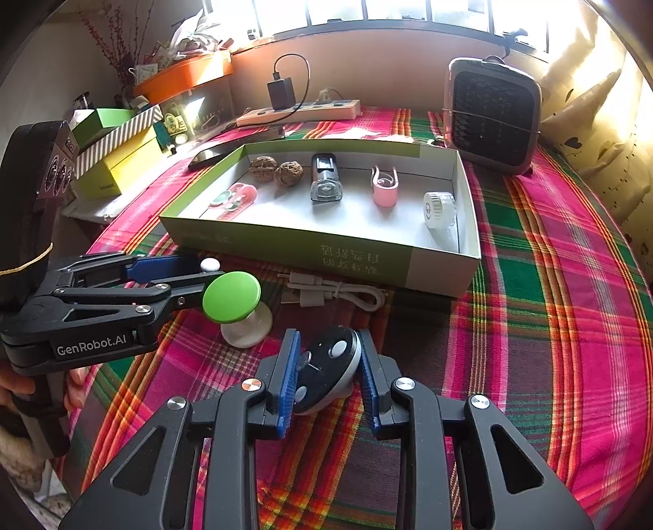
In camera coordinates, the black oval three-button remote located at (327, 369) has a depth of 92 mm.
Judging by eye, the spot at (338, 223) is 194 mm from the camera.
The depth at the green cardboard box located at (286, 245) is 151 mm.
Along the camera's viewing axis, the spot at (154, 264) is 149 mm out.
Looking through the camera, the spot at (279, 446) is about 99 mm away.
The distance separating the green cardboard box located at (286, 245) and the black oval three-button remote located at (327, 369) is roughly 84 mm.
The additional distance from the camera to the spot at (438, 156), beyond the spot at (458, 348), is 85 mm.
Judging by eye, the spot at (524, 367) is 101 mm from the camera.
